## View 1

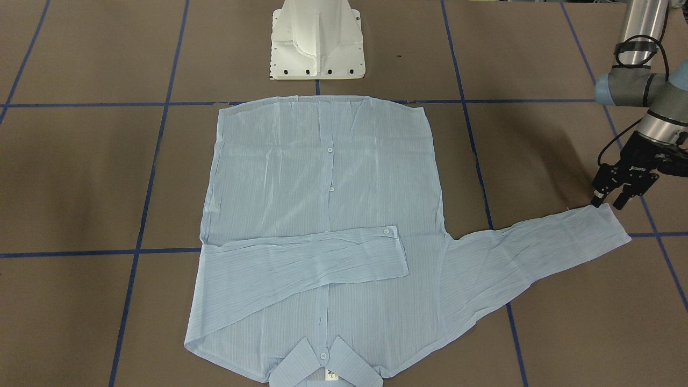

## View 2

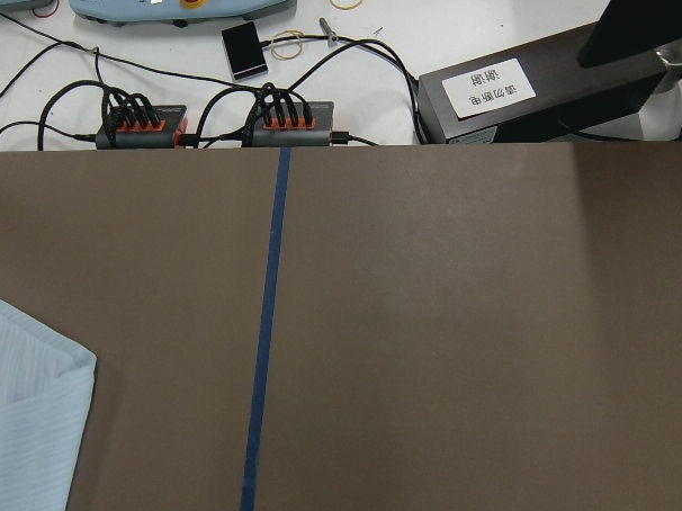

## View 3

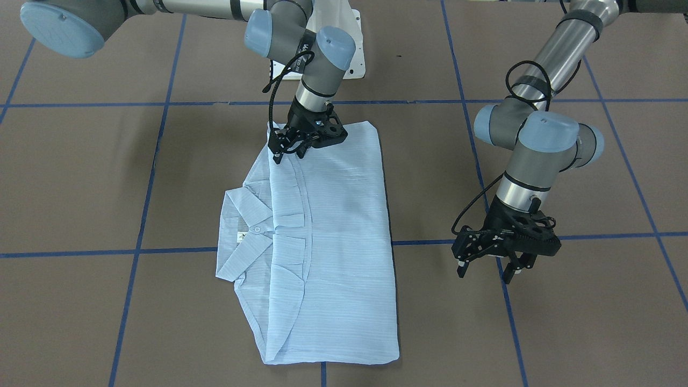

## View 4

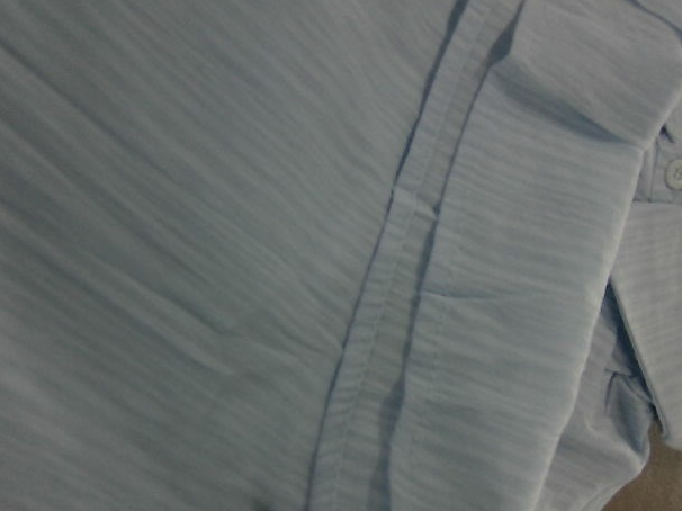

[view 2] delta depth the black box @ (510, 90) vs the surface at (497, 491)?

About 5.8 inches.

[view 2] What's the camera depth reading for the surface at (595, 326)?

About 15.6 inches.

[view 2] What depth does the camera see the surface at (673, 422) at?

Roughly 14.5 inches from the viewpoint.

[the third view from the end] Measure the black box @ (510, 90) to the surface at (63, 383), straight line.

It's about 18.8 inches.

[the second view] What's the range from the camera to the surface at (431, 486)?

It's roughly 14.6 inches from the lens.

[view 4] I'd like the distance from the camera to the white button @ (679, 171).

Close to 8.6 inches.

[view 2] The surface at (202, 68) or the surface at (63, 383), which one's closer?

It looks like the surface at (63, 383) is nearer.

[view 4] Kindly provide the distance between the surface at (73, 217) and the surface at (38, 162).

My estimate is 0.5 inches.

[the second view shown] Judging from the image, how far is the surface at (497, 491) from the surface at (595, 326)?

About 5.6 inches apart.

